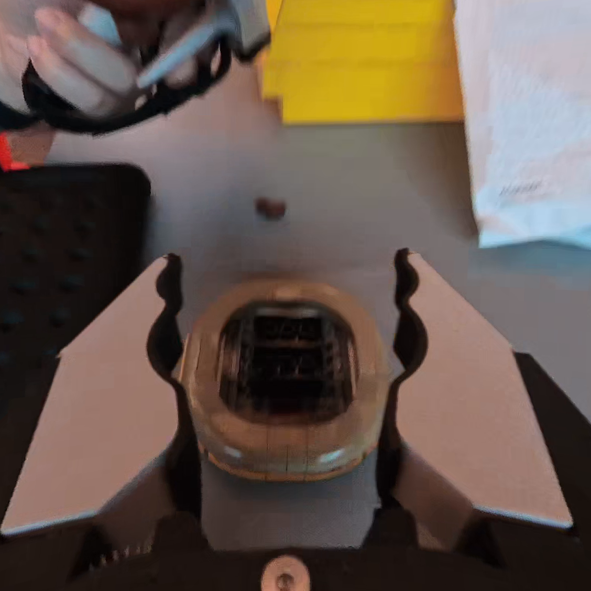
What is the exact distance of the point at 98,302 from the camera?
214 mm

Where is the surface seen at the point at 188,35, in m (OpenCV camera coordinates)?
(-0.040, -0.096, 0.154)

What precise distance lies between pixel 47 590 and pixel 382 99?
37.5cm

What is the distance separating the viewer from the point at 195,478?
0.080 meters

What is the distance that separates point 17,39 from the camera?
8.56 inches

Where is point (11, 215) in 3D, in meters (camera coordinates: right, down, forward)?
(-0.167, -0.048, 0.246)

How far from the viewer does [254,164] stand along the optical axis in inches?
12.73

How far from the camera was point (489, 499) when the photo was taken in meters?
0.064

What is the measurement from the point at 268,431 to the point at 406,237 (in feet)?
0.565

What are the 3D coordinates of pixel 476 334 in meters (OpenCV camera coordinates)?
(0.041, 0.008, 0.096)

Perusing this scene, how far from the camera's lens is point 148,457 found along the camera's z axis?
69mm

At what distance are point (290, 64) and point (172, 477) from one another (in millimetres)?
317

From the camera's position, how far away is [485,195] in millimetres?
268

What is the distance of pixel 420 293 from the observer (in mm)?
109

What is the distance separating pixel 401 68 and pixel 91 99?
0.236 meters

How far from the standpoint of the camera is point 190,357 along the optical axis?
19.1 cm
